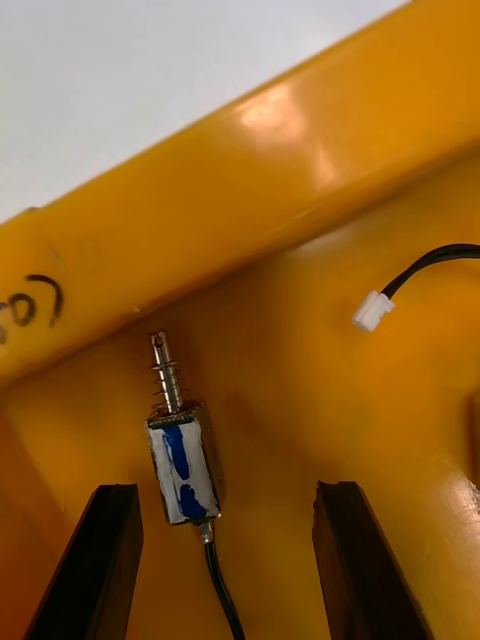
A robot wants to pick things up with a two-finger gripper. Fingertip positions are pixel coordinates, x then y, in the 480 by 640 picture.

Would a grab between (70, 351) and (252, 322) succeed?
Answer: No

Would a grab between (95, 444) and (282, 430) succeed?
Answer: Yes

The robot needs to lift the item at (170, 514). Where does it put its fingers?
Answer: [[122, 443], [248, 418]]

